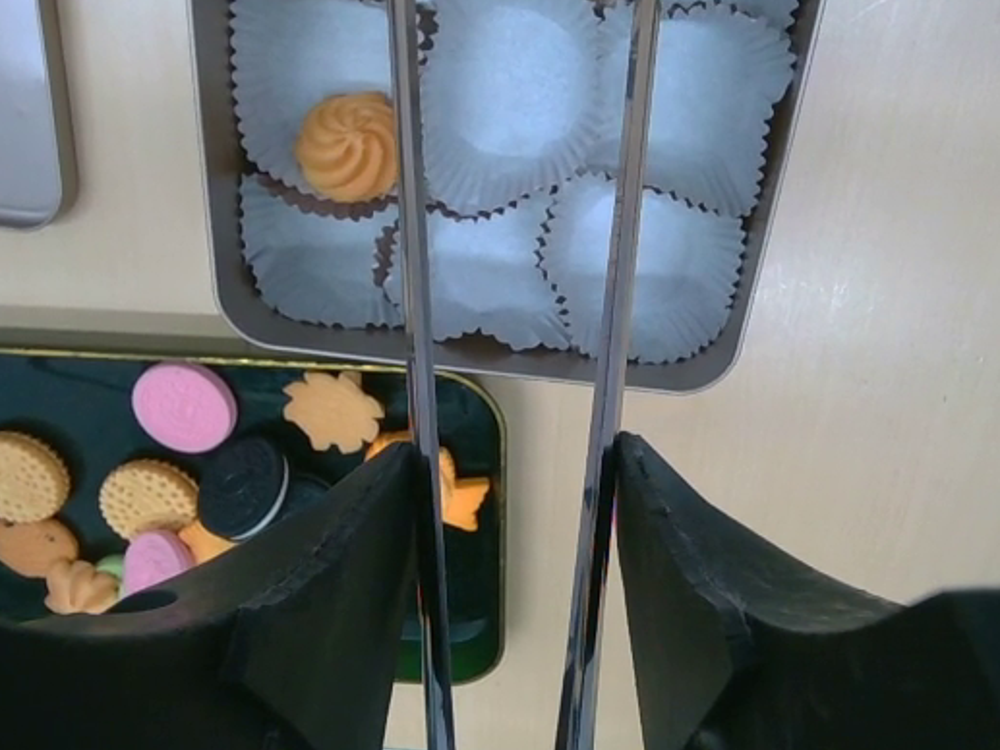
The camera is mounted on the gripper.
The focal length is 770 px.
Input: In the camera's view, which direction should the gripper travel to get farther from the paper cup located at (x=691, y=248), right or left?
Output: Left.
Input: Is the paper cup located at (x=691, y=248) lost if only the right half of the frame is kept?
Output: No.
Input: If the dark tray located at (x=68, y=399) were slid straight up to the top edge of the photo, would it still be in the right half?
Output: No.
